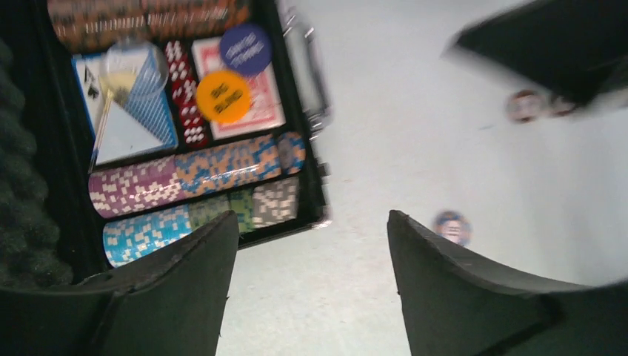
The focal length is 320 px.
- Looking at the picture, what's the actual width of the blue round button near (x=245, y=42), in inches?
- Roughly 1.9 inches
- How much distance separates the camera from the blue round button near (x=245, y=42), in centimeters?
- Roughly 29.6 centimeters
